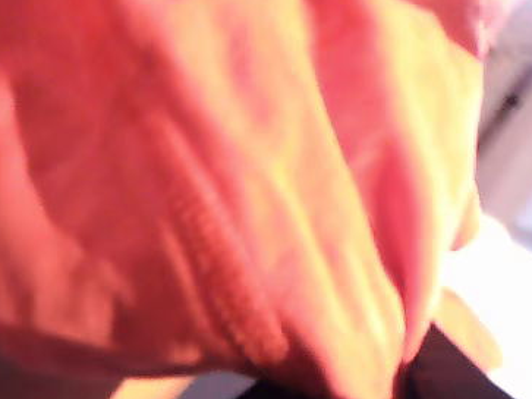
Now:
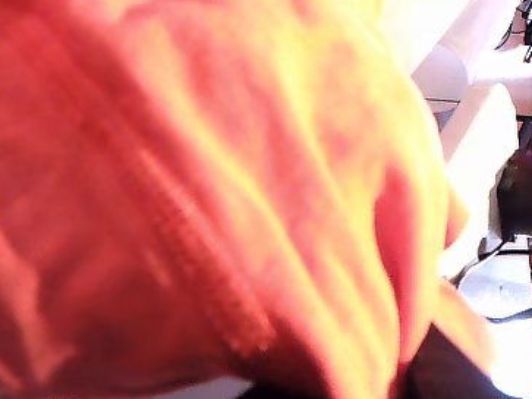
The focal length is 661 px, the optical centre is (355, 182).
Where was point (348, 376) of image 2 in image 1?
moved
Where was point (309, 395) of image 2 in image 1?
on the gripper
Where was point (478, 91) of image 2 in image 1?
out of view
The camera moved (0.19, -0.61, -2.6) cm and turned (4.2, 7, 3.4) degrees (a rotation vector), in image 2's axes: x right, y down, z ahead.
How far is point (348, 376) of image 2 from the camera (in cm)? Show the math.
Same point in image 1: it moved, so can't triangulate
Estimated depth: about 8.8 cm
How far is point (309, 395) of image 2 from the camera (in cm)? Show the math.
Same point in image 1: it moves with the camera, so can't triangulate
Estimated depth: about 9.1 cm
